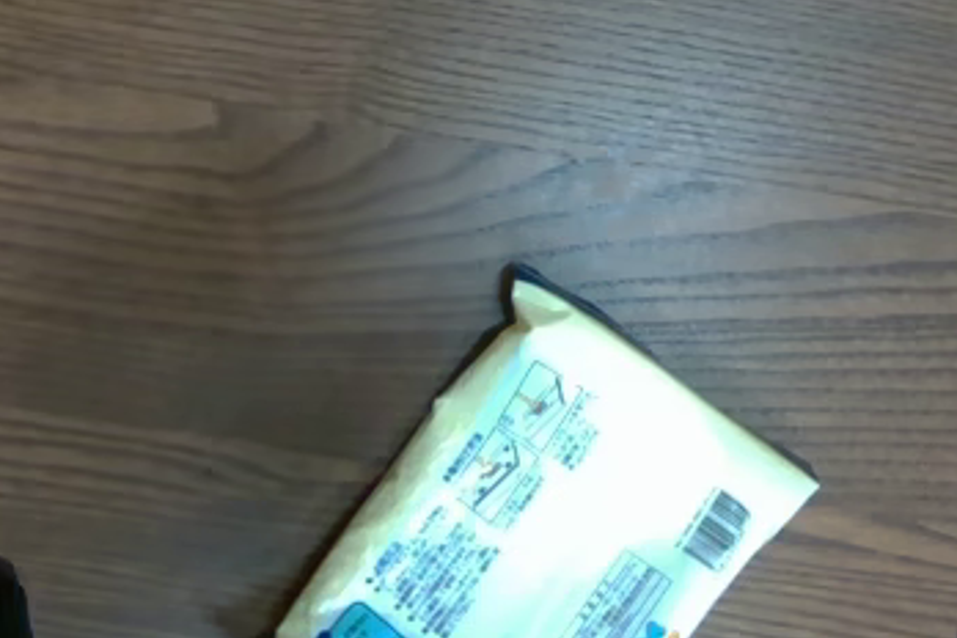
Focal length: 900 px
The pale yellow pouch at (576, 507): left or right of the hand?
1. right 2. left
1.
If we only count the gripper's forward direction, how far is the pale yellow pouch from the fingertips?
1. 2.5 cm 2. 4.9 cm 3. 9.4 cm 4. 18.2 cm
4.
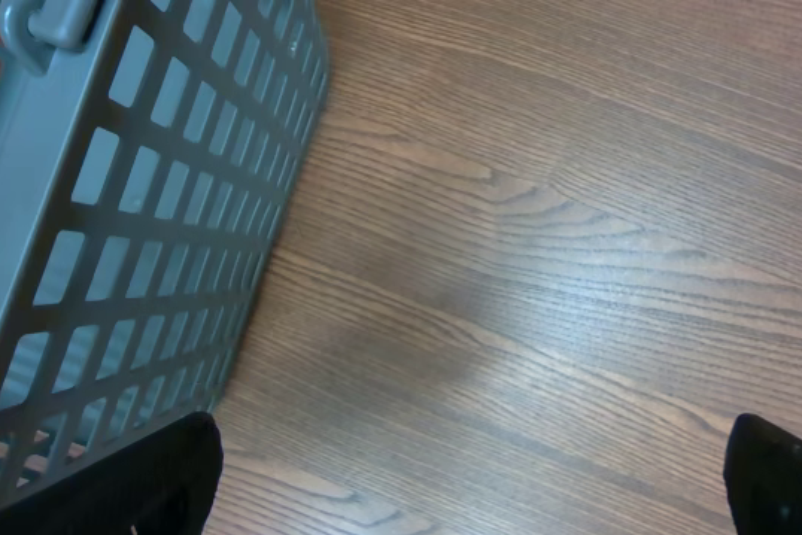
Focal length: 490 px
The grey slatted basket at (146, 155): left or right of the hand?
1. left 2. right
1.
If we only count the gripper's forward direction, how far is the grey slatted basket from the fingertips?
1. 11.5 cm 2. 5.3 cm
1.
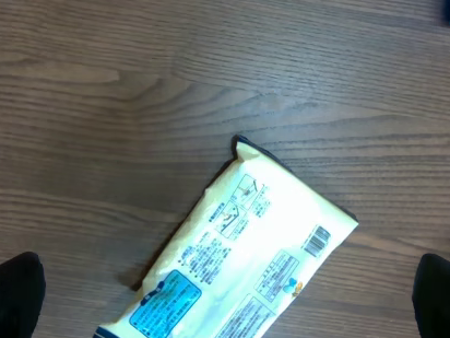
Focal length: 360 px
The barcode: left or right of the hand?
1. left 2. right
2.
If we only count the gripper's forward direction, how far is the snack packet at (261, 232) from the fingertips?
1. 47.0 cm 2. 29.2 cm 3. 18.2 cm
3.
